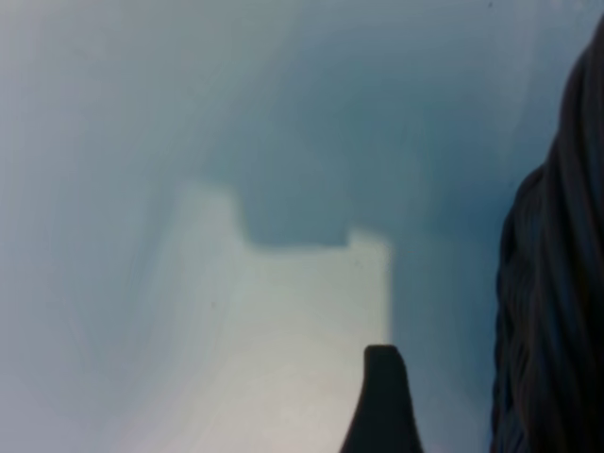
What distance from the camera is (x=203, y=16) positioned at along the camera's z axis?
133 mm

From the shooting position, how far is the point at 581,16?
136mm
